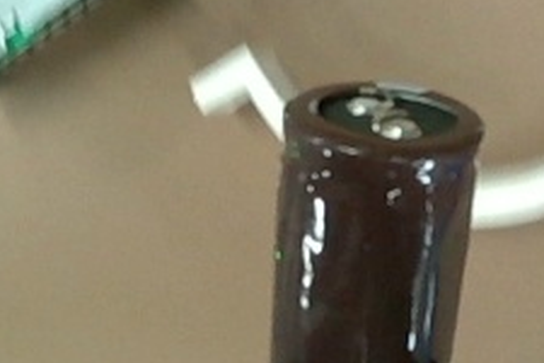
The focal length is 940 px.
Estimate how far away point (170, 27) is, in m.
0.336
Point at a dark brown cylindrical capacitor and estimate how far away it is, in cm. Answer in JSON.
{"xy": [378, 187], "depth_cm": 13.8}
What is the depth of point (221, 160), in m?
0.337
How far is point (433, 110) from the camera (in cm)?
15.2
